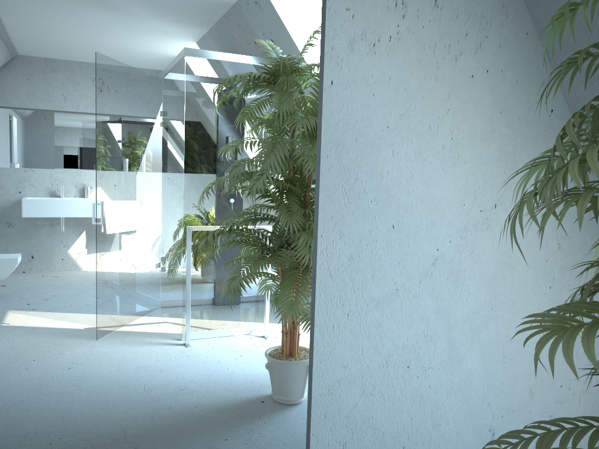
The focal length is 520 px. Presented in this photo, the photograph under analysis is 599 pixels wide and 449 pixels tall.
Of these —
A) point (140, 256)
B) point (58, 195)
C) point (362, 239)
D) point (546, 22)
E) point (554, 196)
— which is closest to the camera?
point (554, 196)

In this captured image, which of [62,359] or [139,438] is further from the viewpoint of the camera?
[139,438]

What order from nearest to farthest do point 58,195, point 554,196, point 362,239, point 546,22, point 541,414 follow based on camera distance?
point 554,196 < point 58,195 < point 362,239 < point 546,22 < point 541,414

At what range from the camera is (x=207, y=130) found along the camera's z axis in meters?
1.52

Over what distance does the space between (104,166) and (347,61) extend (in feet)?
2.68

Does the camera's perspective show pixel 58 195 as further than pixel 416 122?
No

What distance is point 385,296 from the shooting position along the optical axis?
1.81 meters

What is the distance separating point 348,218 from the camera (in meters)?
1.72

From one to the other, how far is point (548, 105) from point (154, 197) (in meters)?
1.54

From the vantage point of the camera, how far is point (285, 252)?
166 centimetres

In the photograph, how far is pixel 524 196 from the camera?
1007mm

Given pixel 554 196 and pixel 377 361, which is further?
pixel 377 361

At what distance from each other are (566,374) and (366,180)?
1.30 metres

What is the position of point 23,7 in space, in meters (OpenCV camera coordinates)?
(-0.70, -0.55, 1.31)

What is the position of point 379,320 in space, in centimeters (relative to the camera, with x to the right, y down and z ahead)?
(28, 34, 181)

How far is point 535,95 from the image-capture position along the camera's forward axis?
6.54 feet

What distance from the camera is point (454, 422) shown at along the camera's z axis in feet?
6.54

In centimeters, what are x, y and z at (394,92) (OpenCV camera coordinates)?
(32, -45, 174)

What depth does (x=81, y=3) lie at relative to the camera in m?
1.36

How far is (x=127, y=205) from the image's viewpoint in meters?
1.45

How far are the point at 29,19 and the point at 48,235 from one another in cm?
55

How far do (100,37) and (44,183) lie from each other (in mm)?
419

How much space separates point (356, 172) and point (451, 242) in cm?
48
